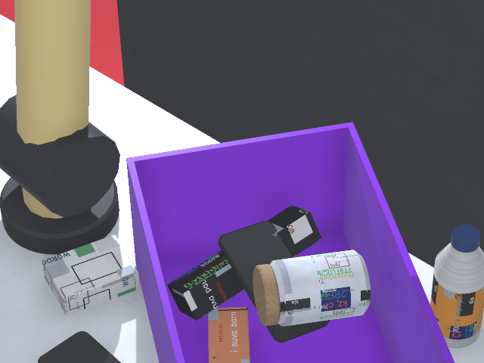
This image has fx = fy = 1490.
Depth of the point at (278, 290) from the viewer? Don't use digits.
one hundred fifty-five centimetres

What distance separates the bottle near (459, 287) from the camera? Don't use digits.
one hundred fifty-nine centimetres

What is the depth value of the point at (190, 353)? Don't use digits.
one hundred sixty-six centimetres

